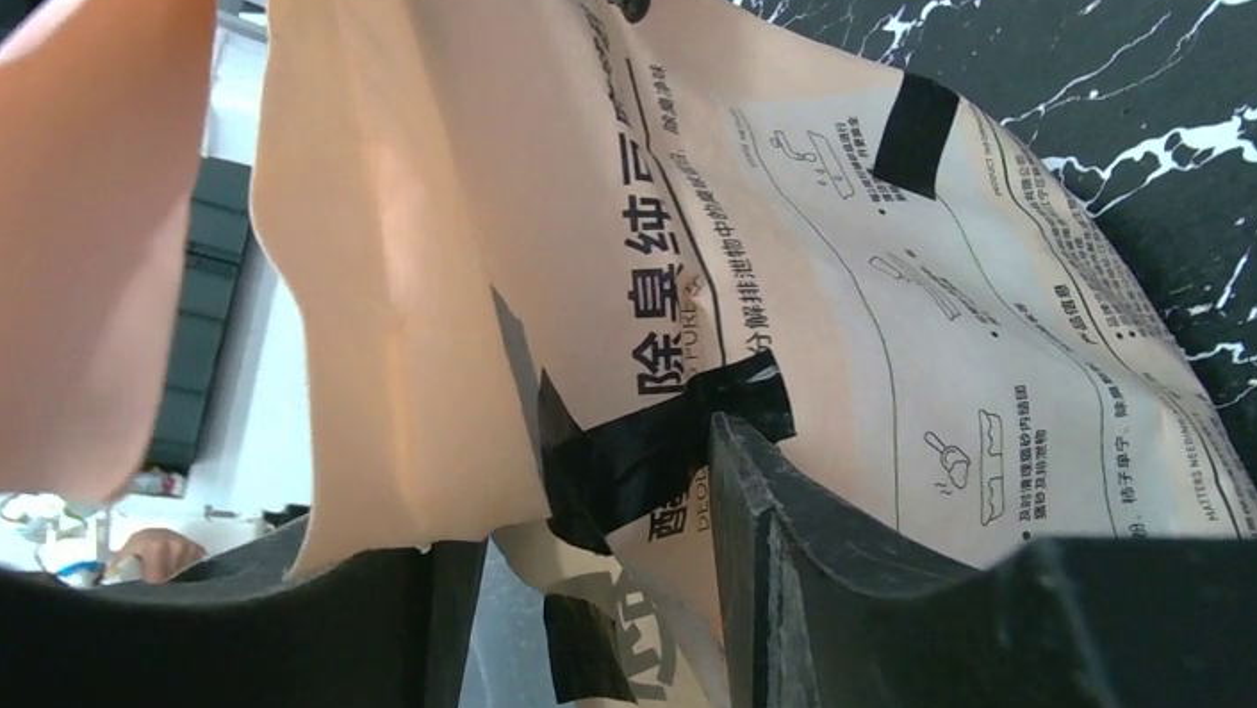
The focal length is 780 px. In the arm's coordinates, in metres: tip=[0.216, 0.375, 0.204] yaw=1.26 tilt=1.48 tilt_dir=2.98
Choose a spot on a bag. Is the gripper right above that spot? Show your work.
Bag: at (589, 205)
Going straight down, the gripper lands at: (1107, 553)
Offset right in the picture ≈ 0.024 m (as if seen from straight overhead; perspective puts the point's pixel left of the landing spot)
Offset up in the picture ≈ 0.030 m
Picture right, in the arm's axes = (cos(yaw), sin(yaw)) = (cos(1.26), sin(1.26)) = (0.306, 0.952)
Picture up, in the arm's axes = (-sin(yaw), cos(yaw)) = (-0.952, 0.306)
Move = offset right × picture right + offset up × picture up = 0.024 × (0.306, 0.952) + 0.030 × (-0.952, 0.306) = (-0.021, 0.032) m
New position = tip + move = (0.216, 0.375) + (-0.021, 0.032) = (0.195, 0.407) m
Length of the move = √((-0.021)² + 0.032²) = 0.038 m
Lined up (within 0.02 m)? 0.038 ≥ 0.02, so no
